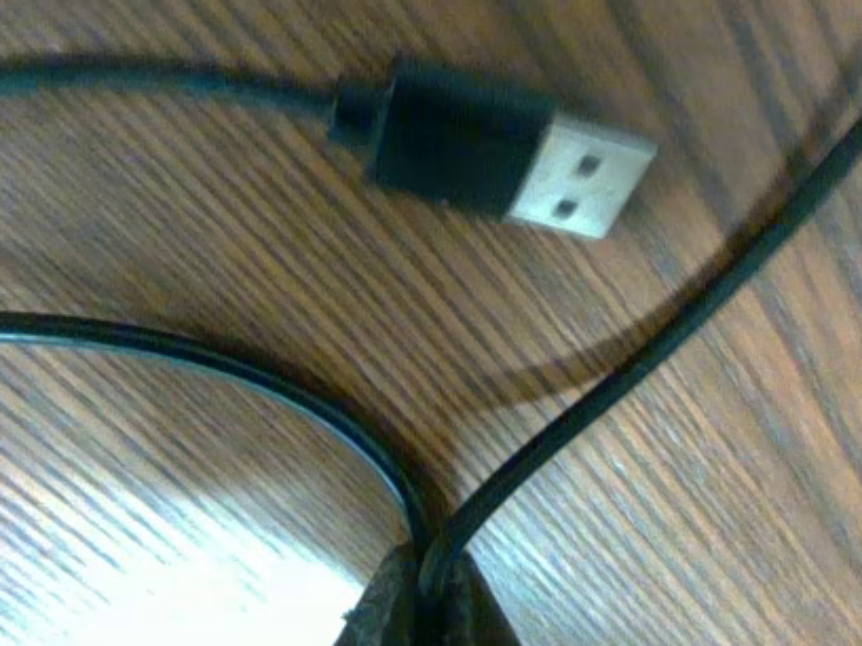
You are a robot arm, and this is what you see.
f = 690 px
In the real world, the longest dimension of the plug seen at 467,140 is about 3.6 cm.
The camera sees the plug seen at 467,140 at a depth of 7.6 cm.
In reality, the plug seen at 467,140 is 1.4 cm wide.
